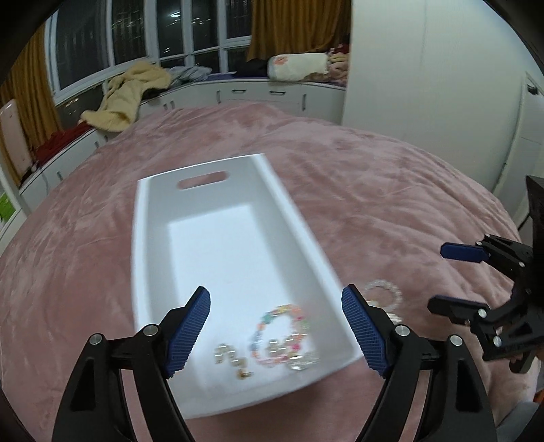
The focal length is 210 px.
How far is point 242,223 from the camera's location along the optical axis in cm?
34.3

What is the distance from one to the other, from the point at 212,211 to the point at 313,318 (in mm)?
238

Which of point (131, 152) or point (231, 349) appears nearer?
point (231, 349)

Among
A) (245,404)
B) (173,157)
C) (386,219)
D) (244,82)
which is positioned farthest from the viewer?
(244,82)

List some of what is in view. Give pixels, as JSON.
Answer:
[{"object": "colourful bead bracelet", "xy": [280, 334]}]

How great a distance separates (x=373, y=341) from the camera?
73mm

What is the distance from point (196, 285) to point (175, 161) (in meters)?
0.289

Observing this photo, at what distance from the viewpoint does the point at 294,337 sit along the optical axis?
236mm

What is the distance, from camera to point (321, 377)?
0.423 feet

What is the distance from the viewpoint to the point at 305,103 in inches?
53.28

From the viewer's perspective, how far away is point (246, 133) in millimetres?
542

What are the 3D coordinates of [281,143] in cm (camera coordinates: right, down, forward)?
(2.0, -23.8, 51.2)

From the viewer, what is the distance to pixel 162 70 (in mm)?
1305

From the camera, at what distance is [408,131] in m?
0.924

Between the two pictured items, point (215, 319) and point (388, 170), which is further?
point (388, 170)

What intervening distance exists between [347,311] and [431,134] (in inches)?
52.09

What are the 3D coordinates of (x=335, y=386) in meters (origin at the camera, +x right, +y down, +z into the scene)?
(0.072, 0.180, 0.192)

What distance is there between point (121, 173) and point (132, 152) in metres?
0.139
